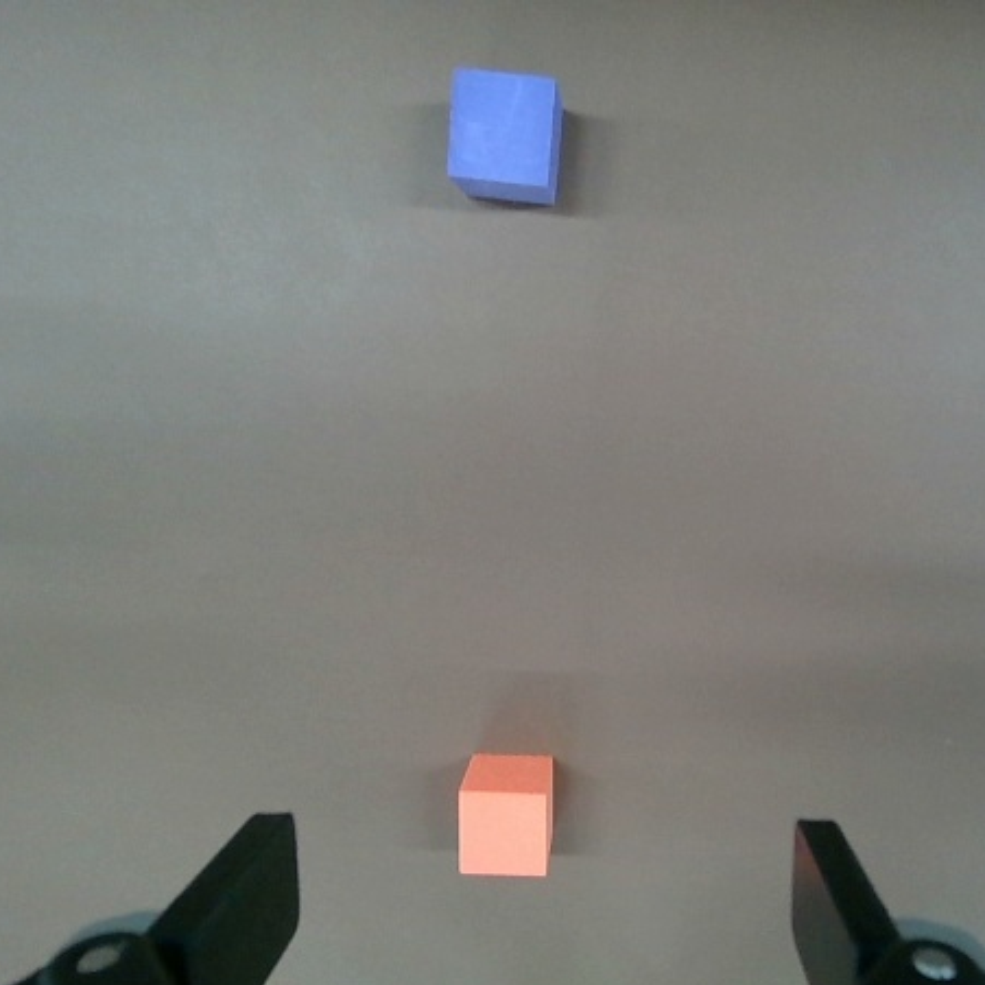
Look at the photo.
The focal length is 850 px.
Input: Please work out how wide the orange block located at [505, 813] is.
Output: 66 millimetres
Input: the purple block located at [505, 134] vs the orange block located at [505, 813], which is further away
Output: The orange block
